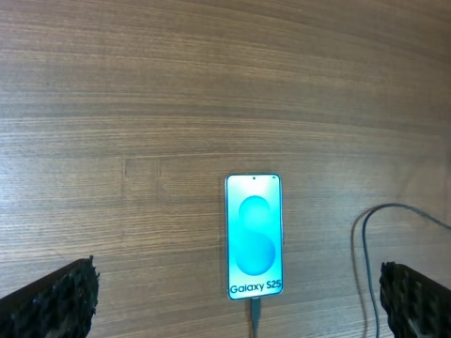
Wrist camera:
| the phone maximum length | 0.146 meters. |
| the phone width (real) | 0.069 meters. |
